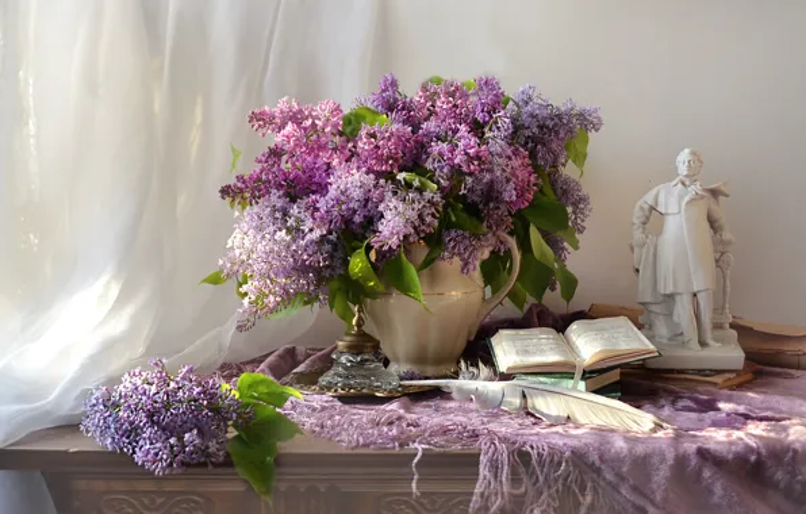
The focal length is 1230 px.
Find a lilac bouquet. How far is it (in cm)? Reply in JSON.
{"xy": [406, 194], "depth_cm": 133.6}
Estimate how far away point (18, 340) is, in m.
1.410
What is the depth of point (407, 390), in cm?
138.6
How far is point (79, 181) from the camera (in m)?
1.486
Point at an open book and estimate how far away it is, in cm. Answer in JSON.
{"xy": [571, 346], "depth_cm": 144.2}
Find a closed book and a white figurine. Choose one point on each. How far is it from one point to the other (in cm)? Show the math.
Closed book: pixel (568, 379), depth: about 135.6 cm
White figurine: pixel (679, 256), depth: about 147.5 cm
Difference across the image: about 20.2 cm
Depth difference = 147.5 - 135.6 = 11.9 cm
Distance = sqrt(difference across the image^2 + depth difference^2) = sqrt(20.2^2 + 11.9^2) = 23.4 cm
